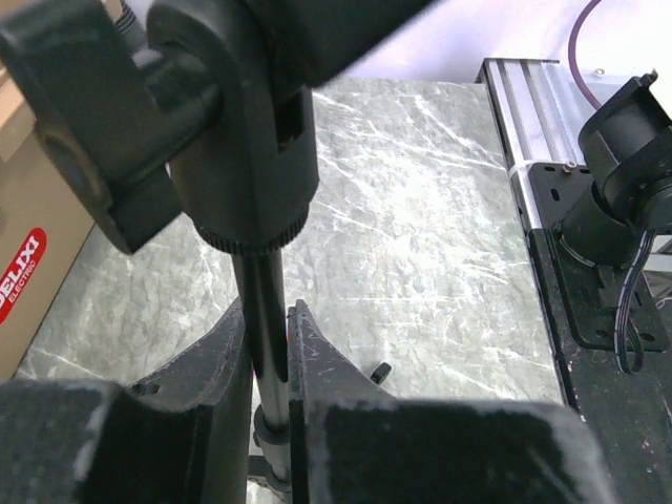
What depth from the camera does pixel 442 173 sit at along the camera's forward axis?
0.478 m

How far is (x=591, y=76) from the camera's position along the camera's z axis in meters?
0.587

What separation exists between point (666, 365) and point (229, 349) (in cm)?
39.1

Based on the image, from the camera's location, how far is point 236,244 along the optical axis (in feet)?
0.278

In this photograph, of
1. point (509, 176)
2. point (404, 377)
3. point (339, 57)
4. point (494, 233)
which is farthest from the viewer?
point (509, 176)

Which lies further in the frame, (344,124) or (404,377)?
(344,124)

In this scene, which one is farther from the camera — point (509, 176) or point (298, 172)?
point (509, 176)

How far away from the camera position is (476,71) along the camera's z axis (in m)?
0.610

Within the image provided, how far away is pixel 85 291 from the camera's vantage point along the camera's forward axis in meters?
0.370

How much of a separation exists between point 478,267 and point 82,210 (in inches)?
13.83

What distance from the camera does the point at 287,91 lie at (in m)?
0.067

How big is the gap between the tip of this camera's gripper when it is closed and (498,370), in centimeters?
26.6

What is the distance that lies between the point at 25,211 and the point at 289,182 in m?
0.304

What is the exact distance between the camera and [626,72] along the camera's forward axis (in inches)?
23.46

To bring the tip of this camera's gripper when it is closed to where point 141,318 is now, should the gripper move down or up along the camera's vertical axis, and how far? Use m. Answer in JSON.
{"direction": "down", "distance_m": 0.037}

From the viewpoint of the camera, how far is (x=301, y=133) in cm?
7.5

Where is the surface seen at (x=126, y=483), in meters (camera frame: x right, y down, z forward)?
(-0.019, 0.021, 0.038)

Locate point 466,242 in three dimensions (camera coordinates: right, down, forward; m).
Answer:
(0.119, -0.009, 0.430)

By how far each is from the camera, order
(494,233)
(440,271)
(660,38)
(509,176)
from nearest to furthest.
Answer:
(440,271)
(494,233)
(509,176)
(660,38)

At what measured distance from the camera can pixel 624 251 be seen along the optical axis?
1.249ft

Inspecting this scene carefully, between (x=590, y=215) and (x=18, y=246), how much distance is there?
0.436m

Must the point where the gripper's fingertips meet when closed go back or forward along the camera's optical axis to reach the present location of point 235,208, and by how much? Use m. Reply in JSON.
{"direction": "back", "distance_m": 0.071}

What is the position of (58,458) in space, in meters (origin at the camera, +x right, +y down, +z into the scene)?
(-0.019, 0.014, 0.029)

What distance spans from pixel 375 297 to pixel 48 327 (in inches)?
10.67

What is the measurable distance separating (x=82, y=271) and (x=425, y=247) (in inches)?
12.14

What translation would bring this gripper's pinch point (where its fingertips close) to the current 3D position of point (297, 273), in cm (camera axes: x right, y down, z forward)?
(-1.4, 0.0, 24.8)

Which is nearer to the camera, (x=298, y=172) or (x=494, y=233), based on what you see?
(x=298, y=172)
